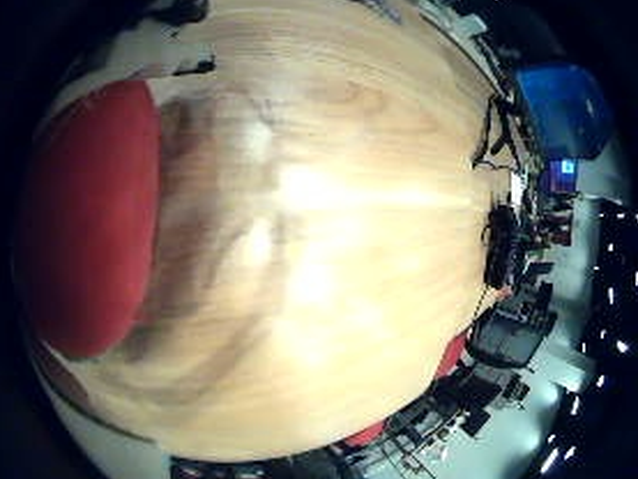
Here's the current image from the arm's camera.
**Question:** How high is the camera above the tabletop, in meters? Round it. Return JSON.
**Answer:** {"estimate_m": 0.09}

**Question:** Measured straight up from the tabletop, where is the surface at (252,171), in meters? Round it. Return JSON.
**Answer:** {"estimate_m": 0.00}

